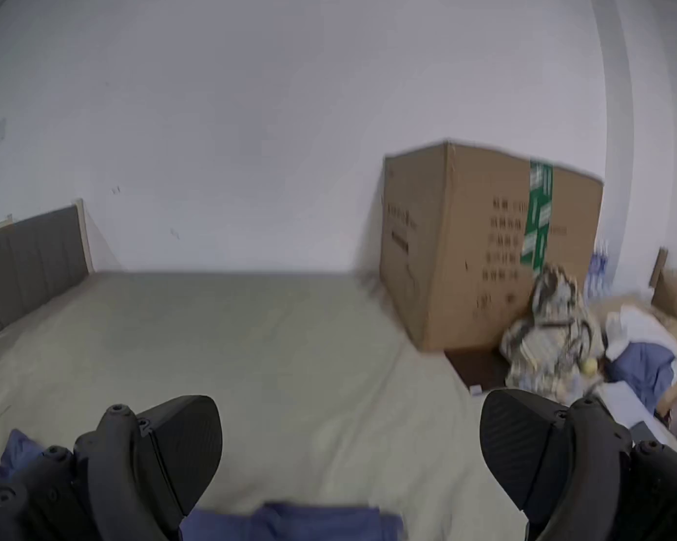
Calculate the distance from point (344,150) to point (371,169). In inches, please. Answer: Around 5.2 inches, point to point.
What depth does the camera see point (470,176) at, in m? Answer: The camera is 0.509 metres from point (470,176).
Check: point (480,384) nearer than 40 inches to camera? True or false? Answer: true
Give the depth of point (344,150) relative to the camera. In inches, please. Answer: 40.7 inches or so.
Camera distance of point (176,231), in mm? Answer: Close to 1100 millimetres.
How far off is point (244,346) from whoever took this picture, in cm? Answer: About 65.1 centimetres.
